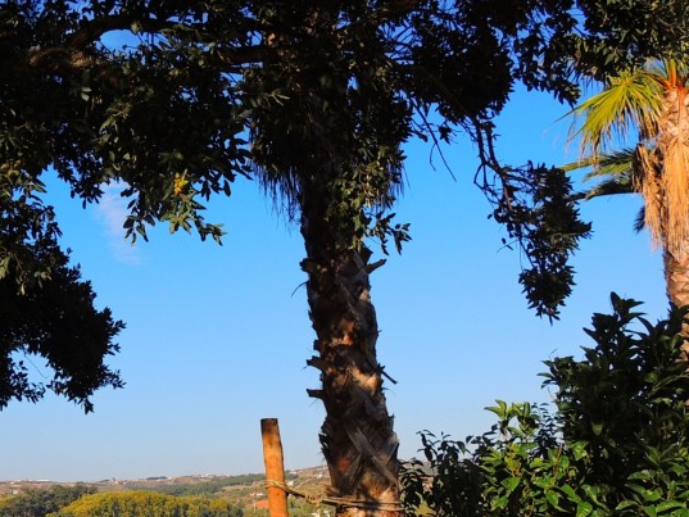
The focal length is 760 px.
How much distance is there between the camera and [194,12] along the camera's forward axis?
5189mm

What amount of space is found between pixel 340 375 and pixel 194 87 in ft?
7.44

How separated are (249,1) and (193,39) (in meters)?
0.80

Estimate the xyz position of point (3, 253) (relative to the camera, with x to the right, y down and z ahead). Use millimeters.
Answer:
(-1998, -32, 4240)

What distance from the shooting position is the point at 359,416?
17.4 feet

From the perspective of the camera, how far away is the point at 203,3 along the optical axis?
499 cm

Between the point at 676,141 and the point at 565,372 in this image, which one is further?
the point at 676,141

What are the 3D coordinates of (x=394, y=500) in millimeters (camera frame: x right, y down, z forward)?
(327, 1653, 5223)

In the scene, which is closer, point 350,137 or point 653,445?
point 653,445

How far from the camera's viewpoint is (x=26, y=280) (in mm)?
4239

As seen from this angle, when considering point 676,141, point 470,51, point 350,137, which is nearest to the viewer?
point 350,137

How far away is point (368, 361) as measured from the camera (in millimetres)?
5478

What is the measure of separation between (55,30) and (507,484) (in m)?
4.00

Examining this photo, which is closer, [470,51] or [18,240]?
[18,240]

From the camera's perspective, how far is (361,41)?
5.03 meters

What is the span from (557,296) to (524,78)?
2036 millimetres

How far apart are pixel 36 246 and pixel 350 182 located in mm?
2001

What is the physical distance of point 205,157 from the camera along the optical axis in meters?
3.99

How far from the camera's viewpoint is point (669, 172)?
9.07 metres

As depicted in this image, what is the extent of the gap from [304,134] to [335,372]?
1.69 metres

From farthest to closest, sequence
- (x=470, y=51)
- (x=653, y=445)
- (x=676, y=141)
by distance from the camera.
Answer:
(x=676, y=141), (x=470, y=51), (x=653, y=445)

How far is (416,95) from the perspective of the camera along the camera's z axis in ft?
21.3

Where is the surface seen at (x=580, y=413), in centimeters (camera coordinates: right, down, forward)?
(131, 88, 448)
